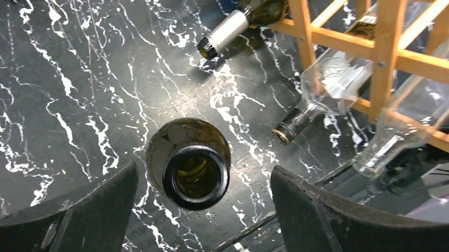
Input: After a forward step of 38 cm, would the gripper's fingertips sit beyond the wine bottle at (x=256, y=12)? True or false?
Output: true
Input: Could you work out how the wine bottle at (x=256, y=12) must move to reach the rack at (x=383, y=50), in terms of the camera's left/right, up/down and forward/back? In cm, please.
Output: 11.7 cm to the right, 7.1 cm down, 6.4 cm back
